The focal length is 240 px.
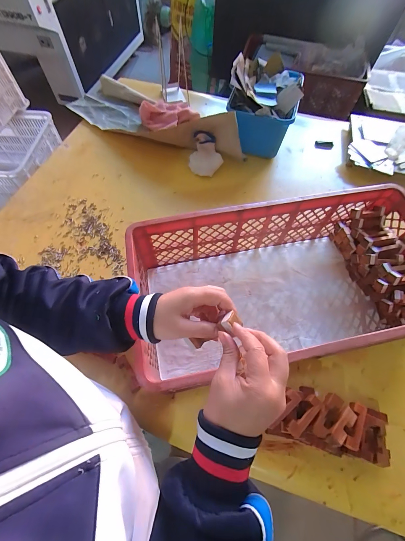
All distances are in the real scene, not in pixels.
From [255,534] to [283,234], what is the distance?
57.4cm

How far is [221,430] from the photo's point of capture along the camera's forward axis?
21.1 centimetres

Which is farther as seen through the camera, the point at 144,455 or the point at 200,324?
the point at 144,455

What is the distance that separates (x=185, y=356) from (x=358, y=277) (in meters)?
0.480

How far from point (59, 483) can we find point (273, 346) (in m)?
0.201

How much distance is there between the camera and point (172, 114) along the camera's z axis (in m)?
0.887

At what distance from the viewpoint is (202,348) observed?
1.775 feet

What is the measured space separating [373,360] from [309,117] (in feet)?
3.034

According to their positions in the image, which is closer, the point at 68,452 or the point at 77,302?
the point at 68,452

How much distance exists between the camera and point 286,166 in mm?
848

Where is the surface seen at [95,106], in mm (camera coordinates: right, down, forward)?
(-431, -658, 958)

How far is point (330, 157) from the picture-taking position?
2.932 ft

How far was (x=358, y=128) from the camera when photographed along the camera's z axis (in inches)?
35.43

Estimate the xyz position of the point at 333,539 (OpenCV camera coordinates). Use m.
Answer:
(0.491, 1.008, 0.896)

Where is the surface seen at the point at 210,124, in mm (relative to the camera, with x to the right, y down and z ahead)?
(26, -457, 748)

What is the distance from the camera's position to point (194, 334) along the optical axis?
27.8 cm

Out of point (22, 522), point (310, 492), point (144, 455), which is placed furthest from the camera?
point (310, 492)

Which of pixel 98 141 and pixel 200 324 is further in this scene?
pixel 98 141

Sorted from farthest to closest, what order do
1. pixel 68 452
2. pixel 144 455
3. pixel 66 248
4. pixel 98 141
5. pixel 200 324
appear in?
pixel 98 141, pixel 66 248, pixel 144 455, pixel 200 324, pixel 68 452

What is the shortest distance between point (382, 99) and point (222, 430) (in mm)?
1818

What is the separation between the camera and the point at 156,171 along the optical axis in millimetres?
809

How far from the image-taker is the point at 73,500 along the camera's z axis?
164 millimetres

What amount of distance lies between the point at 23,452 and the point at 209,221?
45.4 centimetres
